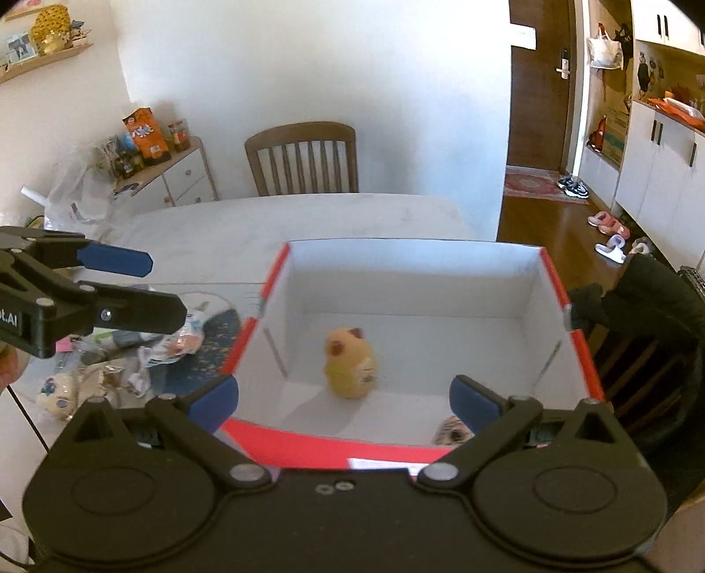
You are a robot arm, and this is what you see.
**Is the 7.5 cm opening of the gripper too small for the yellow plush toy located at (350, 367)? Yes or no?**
No.

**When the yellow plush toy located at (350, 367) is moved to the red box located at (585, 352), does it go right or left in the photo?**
Right.

